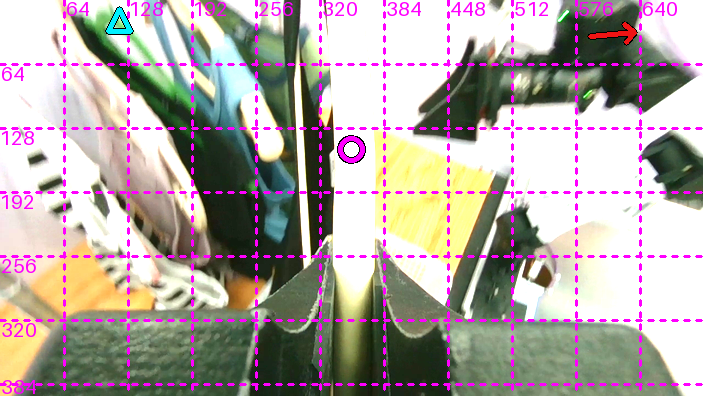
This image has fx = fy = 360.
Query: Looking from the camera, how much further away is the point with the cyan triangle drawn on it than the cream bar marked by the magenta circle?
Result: 27.8 cm
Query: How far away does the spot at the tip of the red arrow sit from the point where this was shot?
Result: 37.6 cm
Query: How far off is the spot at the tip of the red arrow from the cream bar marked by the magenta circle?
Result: 43.3 cm
